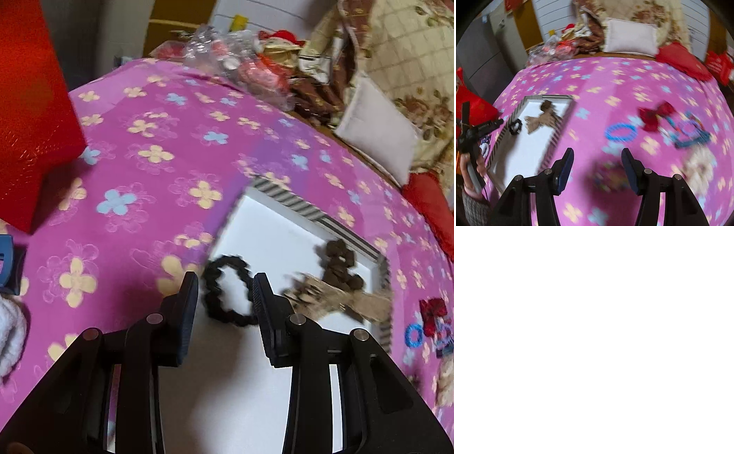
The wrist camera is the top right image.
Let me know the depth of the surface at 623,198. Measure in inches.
6.4 inches
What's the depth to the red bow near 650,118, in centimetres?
24.1 centimetres
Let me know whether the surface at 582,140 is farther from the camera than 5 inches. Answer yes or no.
Yes
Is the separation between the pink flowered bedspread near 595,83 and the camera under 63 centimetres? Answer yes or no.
Yes
